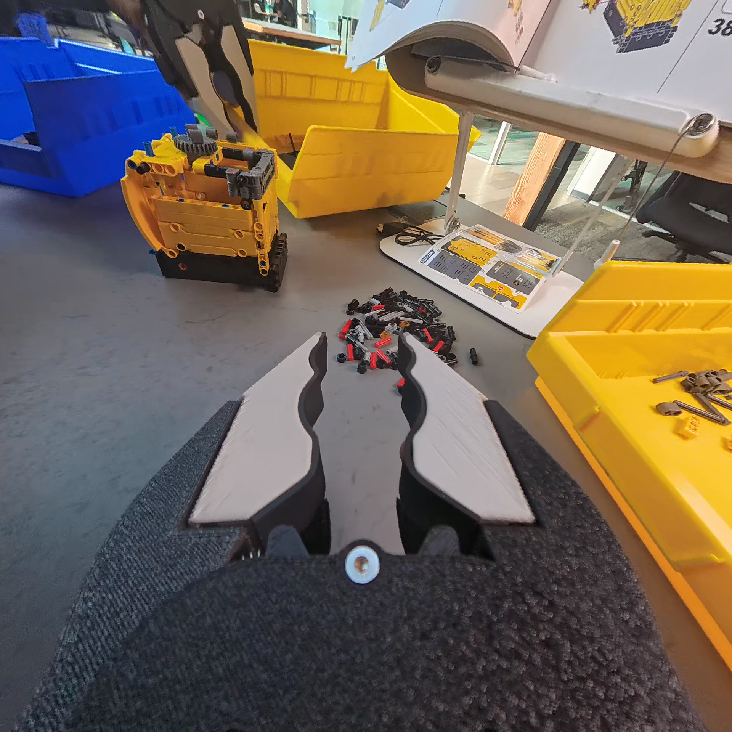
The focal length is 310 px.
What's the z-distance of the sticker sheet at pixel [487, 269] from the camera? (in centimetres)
About 34.7 centimetres.
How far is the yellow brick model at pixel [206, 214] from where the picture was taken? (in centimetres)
About 23.6 centimetres.
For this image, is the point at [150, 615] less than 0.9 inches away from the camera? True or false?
False.
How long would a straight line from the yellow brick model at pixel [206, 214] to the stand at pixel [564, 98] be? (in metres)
About 0.271 metres.
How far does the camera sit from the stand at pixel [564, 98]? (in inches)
About 8.4 inches.
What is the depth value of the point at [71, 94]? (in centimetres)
About 31.2 centimetres.
